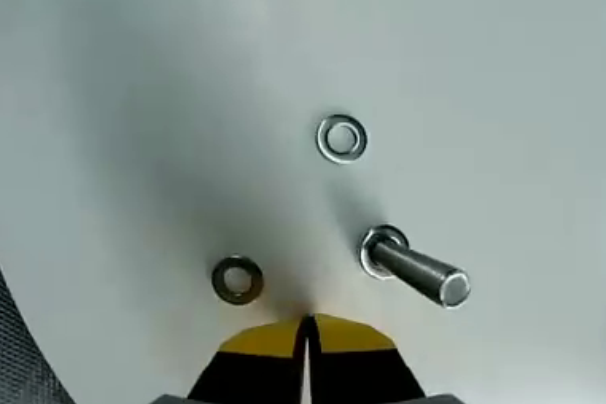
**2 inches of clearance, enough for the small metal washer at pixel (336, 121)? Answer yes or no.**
Yes

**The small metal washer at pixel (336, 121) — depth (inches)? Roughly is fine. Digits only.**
5

